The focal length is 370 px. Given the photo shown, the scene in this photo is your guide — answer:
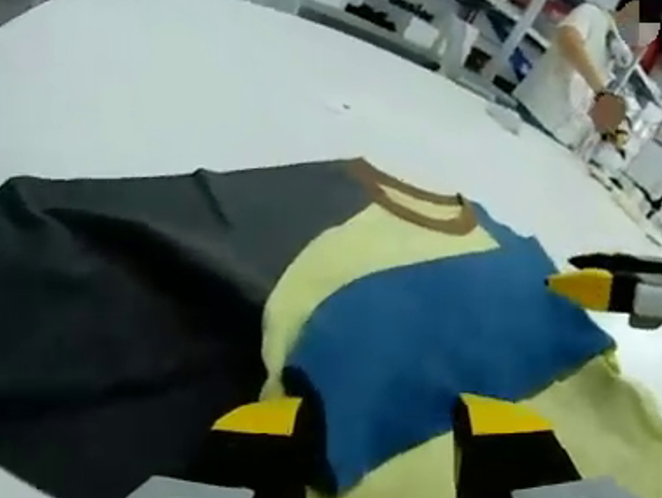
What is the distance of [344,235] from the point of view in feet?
0.78

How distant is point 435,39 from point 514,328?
2383 mm

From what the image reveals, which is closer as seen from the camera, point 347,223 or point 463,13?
point 347,223

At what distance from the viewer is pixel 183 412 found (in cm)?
12.4

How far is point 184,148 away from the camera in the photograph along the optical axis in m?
0.24

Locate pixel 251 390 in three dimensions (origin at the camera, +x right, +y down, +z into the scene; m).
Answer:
(-0.034, 0.057, 0.143)

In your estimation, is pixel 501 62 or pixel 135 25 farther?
pixel 501 62

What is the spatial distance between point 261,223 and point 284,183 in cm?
5.1

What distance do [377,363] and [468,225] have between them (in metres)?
0.21

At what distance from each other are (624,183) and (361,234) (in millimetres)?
2135

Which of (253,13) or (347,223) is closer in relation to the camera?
(347,223)

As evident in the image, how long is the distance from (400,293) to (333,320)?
5.9cm

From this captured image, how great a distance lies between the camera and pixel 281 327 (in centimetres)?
15.0

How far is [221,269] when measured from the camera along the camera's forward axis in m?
0.16

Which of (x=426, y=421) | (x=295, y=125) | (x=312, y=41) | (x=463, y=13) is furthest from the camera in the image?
(x=463, y=13)

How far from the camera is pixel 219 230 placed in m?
0.20

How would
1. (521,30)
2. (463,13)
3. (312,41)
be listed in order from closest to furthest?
(312,41) < (521,30) < (463,13)

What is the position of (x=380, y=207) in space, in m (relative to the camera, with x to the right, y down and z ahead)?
(0.038, -0.032, 0.284)

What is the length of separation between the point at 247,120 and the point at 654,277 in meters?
0.35

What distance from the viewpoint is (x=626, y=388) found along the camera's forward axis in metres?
0.23

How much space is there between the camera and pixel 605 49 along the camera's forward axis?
1.05 metres

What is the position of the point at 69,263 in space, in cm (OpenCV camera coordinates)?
(-12.0, 0.8, 13.9)

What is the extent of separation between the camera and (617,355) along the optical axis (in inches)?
11.08
